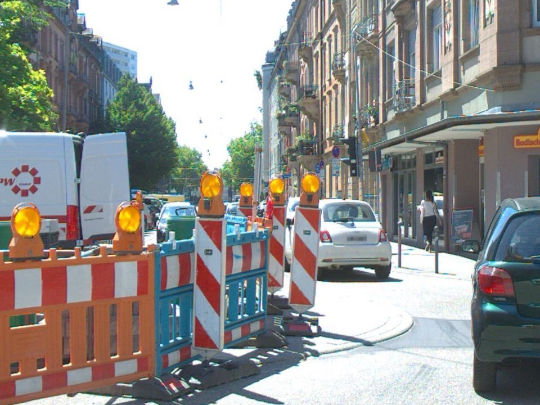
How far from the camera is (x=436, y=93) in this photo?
2871 centimetres

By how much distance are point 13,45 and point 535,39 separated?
719 inches

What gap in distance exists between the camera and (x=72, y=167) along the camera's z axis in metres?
16.3

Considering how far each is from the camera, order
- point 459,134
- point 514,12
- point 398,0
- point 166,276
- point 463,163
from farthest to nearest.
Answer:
point 398,0 → point 463,163 → point 459,134 → point 514,12 → point 166,276

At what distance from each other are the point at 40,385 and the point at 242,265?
6.48 ft

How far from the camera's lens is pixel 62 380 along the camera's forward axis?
21.4ft

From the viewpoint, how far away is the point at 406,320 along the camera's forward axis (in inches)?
418

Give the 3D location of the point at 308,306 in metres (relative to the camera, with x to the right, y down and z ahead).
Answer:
(0.51, 1.31, 11.98)

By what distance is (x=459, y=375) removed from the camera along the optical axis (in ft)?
25.2

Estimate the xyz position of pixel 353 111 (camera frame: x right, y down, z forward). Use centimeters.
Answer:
(462, -484, 5006)

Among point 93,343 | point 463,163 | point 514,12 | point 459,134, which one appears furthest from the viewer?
point 463,163

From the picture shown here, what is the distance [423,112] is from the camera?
97.8 ft

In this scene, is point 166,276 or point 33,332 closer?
point 166,276

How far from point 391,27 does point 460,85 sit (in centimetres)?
1210

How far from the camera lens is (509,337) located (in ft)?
21.8

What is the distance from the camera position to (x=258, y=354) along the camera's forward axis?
8567 mm

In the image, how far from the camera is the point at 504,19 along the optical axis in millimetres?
21135

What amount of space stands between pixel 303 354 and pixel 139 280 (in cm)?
219

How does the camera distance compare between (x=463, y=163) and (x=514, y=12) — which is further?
(x=463, y=163)

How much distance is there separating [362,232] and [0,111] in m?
13.5

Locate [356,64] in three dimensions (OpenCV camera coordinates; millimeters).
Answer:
(4451, -6702, 46136)

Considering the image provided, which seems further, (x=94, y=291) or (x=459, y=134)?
(x=459, y=134)

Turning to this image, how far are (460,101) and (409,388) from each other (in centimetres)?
1932
